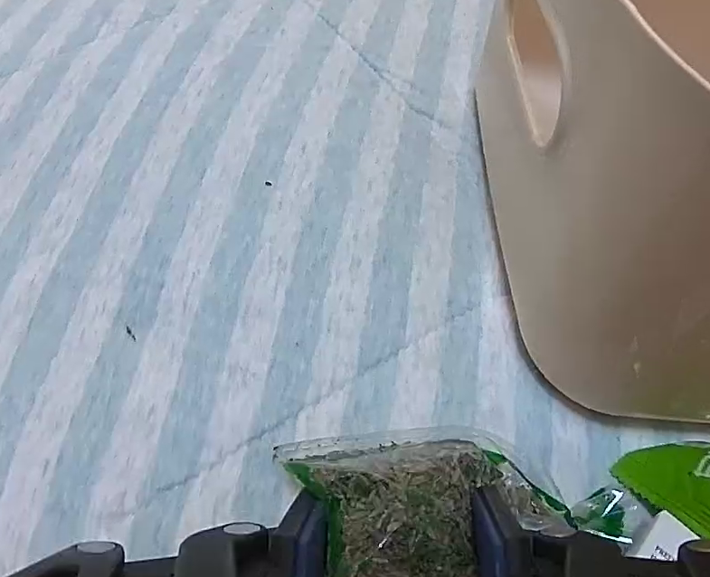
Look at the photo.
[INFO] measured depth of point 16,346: 0.183 m
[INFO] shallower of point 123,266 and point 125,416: Point 125,416
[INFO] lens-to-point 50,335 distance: 0.187 m
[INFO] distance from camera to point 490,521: 0.115 m
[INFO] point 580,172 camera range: 0.158 m
